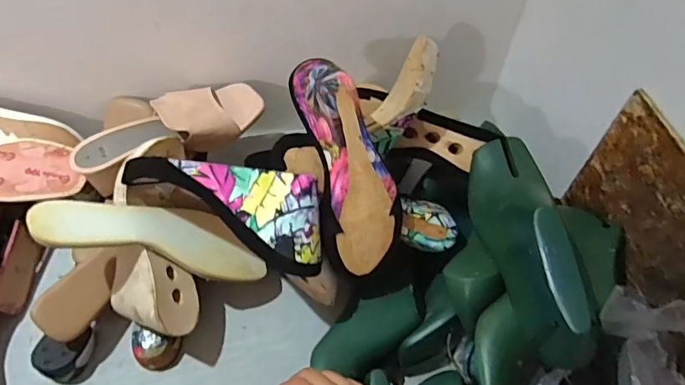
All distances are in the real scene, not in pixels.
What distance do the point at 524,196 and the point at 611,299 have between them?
11.5 centimetres

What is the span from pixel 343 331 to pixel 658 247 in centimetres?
31.7

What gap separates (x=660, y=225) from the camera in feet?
1.458

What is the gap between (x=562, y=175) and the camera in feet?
2.064

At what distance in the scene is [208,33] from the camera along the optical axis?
0.600m

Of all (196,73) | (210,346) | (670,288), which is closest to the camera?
(670,288)

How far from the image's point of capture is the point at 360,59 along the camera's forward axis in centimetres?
67.5

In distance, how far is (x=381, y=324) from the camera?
51.9 cm

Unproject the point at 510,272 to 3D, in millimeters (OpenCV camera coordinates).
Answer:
(154, 72, 442)

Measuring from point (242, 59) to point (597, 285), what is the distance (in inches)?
19.77

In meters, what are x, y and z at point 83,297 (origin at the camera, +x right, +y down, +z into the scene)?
(-0.285, 0.114, 0.536)

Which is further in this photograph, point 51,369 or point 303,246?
point 51,369

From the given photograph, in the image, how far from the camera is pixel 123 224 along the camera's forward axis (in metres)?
0.508

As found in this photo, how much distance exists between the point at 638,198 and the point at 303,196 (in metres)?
0.329

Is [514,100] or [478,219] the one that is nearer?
[478,219]

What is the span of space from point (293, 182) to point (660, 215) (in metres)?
0.345

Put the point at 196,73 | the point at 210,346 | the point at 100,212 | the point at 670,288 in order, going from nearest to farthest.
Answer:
the point at 670,288
the point at 100,212
the point at 210,346
the point at 196,73

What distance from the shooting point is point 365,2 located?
608 mm

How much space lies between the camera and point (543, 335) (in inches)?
15.47

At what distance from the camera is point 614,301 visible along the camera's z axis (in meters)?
0.426

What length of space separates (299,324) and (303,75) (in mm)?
299

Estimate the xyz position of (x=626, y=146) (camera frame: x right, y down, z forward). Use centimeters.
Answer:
(28.8, -4.8, 47.7)
